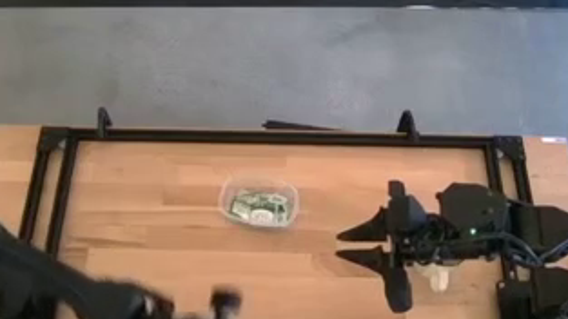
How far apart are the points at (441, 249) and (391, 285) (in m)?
0.087
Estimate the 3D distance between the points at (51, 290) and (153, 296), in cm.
12.2
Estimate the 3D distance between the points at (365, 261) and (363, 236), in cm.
4.3
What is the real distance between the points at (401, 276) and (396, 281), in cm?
1.3
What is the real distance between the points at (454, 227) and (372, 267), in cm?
14.6
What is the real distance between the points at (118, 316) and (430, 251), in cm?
41.1
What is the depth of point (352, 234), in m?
0.829
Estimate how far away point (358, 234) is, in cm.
82.9
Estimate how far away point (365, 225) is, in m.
0.821
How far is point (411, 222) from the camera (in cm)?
72.7
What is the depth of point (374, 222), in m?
0.811
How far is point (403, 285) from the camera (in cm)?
74.2
